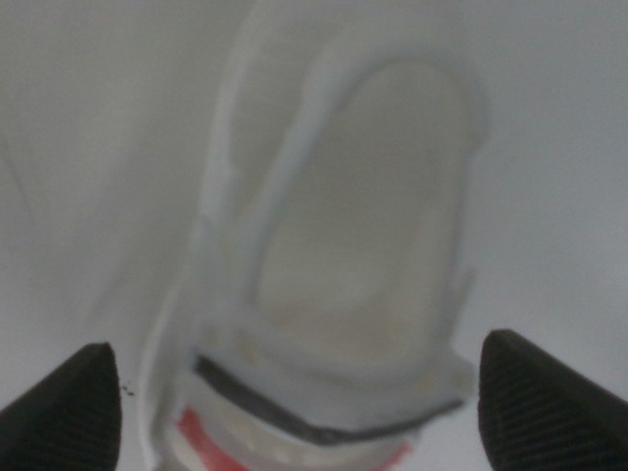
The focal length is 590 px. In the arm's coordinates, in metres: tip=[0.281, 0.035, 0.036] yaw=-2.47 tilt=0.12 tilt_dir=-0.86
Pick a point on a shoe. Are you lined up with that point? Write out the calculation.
Shoe: at (344, 249)
Spot straight below the gripper: (306, 326)
Error right in the picture ≈ 0.010 m
Error up in the picture ≈ 0.019 m
Picture right, in the arm's axes = (cos(yaw), sin(yaw)) = (cos(-2.47), sin(-2.47)) = (-0.783, -0.622)
Picture up, in the arm's axes = (-sin(yaw), cos(yaw)) = (0.622, -0.783)
Move = error right * picture right + error up * picture up = 0.010 * (-0.783, -0.622) + 0.019 * (0.622, -0.783) = (0.004, -0.021) m
New position = tip + move = (0.281, 0.035) + (0.004, -0.021) = (0.285, 0.014) m
Distance to move = sqrt(0.004^2 + (-0.021)^2) = 0.021 m
Lined up (within 0.02 m)? 0.021 >= 0.02, so no
